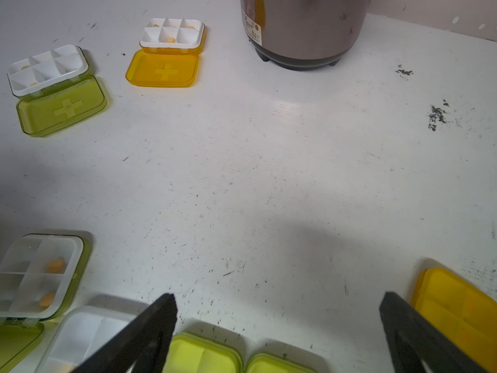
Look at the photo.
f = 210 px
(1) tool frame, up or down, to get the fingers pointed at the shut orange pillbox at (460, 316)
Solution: Move down.
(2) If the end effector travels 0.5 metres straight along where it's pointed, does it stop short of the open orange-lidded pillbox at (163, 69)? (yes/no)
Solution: No.
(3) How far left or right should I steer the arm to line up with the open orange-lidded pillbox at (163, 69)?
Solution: 0.184 metres left or so.
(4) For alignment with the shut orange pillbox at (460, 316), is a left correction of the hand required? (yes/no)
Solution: No.
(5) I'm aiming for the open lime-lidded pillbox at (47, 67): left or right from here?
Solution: Hmm, left.
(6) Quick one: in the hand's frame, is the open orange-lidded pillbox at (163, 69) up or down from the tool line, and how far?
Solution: It's 0.092 metres up.
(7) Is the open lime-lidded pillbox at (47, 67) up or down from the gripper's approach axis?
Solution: Go up.
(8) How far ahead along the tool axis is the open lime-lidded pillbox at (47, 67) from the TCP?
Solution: 0.271 metres ahead.
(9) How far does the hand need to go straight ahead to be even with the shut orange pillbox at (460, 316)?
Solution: About 0.059 metres along the axis.
